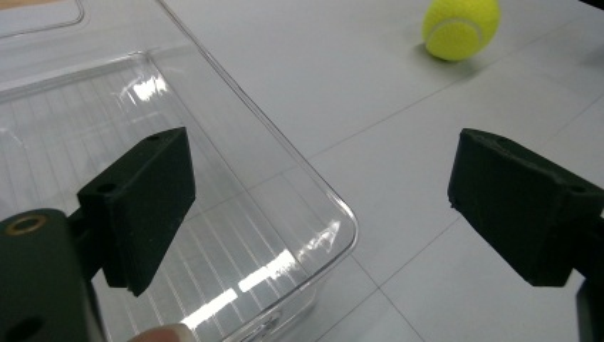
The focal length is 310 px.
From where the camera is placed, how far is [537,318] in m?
0.164

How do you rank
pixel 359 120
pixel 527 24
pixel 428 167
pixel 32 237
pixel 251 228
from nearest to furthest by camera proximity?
pixel 32 237, pixel 251 228, pixel 428 167, pixel 359 120, pixel 527 24

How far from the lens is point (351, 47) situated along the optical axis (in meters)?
0.312

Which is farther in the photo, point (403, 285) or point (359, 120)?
point (359, 120)

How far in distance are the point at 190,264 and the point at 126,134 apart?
4.22 inches

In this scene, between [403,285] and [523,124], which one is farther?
[523,124]

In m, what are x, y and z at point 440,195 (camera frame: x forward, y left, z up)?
(0.207, -0.093, -0.017)

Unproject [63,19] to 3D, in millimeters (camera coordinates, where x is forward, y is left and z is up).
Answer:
(295, 229, 146)

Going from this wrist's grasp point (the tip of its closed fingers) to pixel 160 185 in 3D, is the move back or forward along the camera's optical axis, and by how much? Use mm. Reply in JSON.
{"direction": "back", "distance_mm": 28}

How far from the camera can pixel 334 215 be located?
187 millimetres

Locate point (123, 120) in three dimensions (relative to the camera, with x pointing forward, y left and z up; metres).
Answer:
(0.216, 0.125, 0.036)

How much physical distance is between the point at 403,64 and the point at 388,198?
0.545 ft

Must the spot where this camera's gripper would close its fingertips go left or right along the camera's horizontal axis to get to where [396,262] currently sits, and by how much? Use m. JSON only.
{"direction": "right", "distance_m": 0.048}

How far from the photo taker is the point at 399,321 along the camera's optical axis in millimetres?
154

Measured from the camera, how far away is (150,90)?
0.784ft

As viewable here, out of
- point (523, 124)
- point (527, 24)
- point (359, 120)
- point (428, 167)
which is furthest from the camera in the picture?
point (527, 24)

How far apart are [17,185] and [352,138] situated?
208 millimetres

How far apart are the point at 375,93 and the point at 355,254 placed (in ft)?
0.503

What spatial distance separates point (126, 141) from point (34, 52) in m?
0.141

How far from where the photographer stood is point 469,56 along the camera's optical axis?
0.977 feet

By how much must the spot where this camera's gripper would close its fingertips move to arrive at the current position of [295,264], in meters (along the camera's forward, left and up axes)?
(0.057, 0.008, -0.054)

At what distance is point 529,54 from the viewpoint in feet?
1.136

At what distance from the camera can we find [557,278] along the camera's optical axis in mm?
70

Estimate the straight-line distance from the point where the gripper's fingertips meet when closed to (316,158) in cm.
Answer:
10.7

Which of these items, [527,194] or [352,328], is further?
[352,328]

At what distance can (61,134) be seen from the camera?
0.660ft

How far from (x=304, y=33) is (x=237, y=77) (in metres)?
0.103
